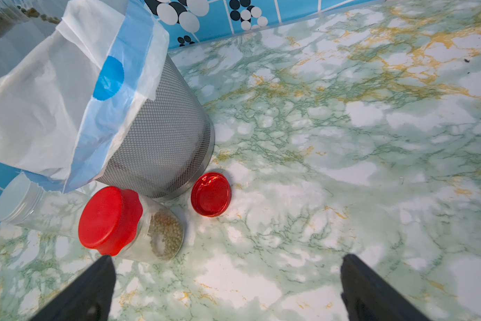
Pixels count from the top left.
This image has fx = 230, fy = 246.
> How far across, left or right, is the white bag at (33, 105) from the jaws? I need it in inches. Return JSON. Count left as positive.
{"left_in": 6.1}
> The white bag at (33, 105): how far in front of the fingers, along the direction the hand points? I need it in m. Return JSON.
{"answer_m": 0.116}
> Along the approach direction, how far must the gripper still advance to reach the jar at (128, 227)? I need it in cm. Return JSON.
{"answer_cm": 12.8}
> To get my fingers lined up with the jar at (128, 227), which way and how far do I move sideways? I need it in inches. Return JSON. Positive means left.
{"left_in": 4.2}
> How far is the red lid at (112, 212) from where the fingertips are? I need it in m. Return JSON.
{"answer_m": 0.208}
